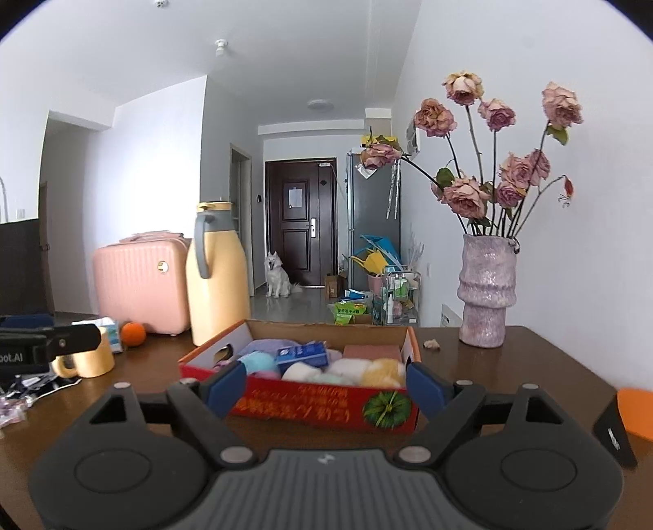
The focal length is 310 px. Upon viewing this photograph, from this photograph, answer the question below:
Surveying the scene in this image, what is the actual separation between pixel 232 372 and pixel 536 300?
0.821m

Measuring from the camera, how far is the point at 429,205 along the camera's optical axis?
1912 millimetres

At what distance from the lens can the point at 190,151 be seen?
2.591 metres

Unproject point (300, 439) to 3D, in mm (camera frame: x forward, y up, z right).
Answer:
(342, -179, -33)

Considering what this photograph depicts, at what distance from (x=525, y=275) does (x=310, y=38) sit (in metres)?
2.566

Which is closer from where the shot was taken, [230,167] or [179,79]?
[179,79]

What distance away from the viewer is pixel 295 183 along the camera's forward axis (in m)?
4.765

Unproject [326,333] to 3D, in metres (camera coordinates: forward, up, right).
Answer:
(0.572, -0.077, -0.002)

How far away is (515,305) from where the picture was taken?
0.803m

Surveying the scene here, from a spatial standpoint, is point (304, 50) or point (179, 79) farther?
point (179, 79)

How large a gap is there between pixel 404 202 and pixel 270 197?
269.2 centimetres

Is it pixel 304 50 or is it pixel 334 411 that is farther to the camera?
pixel 304 50

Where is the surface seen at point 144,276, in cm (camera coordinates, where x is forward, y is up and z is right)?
(63.6, 4.1, -44.0)

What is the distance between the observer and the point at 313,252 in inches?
195.49

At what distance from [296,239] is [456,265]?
12.481ft

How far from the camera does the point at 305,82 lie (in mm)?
2829

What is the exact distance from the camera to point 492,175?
3.062 feet

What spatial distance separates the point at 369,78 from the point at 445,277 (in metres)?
2.390

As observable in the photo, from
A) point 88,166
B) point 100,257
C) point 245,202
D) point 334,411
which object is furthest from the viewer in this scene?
point 245,202

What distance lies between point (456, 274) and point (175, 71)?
3.150 metres

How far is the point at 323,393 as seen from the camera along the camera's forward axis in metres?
0.352

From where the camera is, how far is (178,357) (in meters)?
0.569

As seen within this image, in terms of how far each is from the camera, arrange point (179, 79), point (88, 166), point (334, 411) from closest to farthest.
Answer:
point (334, 411) → point (179, 79) → point (88, 166)
